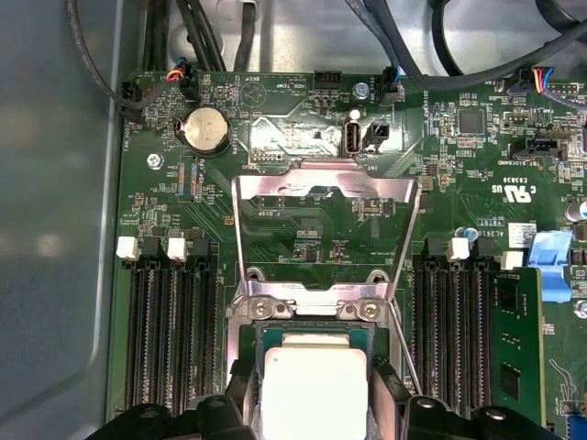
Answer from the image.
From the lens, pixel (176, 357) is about 16 cm away.
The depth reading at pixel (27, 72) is 11 cm.
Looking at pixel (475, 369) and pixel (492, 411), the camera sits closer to pixel (492, 411).
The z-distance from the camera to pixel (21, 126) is 11 cm.
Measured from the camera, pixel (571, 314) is 16 cm away.
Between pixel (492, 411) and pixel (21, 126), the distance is 16 cm.
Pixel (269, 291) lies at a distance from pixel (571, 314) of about 14 cm.
